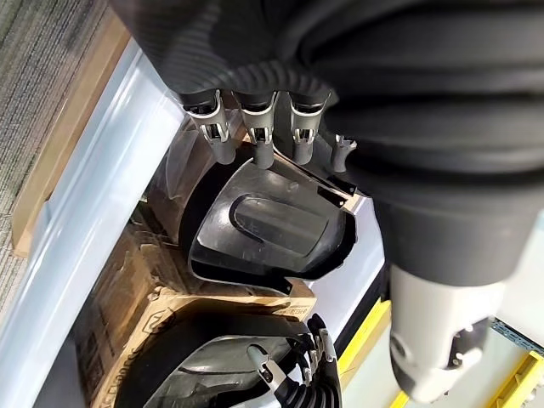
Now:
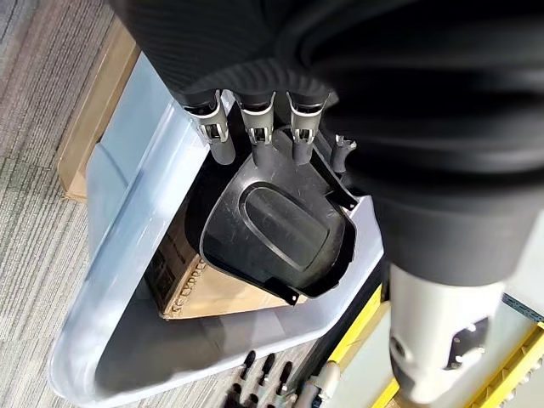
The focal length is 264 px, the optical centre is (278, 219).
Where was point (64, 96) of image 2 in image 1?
[24, 142]
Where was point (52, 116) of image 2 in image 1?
[12, 162]
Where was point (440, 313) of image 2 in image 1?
on the gripper
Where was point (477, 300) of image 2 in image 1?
on the gripper
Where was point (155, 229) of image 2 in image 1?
[44, 358]
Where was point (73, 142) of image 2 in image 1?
[27, 194]
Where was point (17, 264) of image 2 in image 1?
out of view
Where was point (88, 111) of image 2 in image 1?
[43, 163]
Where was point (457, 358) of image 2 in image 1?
on the gripper
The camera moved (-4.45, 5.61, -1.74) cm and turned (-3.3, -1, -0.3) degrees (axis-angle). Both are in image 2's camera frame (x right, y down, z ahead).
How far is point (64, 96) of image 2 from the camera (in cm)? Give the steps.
In image 1: (24, 142)
Lens distortion: small
Without the rotation = (24, 142) rotated by (3.3, 1, 0.3) degrees = (29, 125)
Parallax in x = 29 - 64 = -35 px
Pixels from centre = 29 - 278 = -249 px
Depth = (focal length * move right - pixels from centre * move ahead) / parallax = (264 * (-4.45) - (-249) * (-1.74)) / (-35) = (-1174.8 - 433.26) / (-35) = -1608.06 / (-35) = 45.9 cm
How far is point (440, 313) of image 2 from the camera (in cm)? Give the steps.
In image 1: it moves with the camera, so can't triangulate
Estimated depth ≈ 6.3 cm
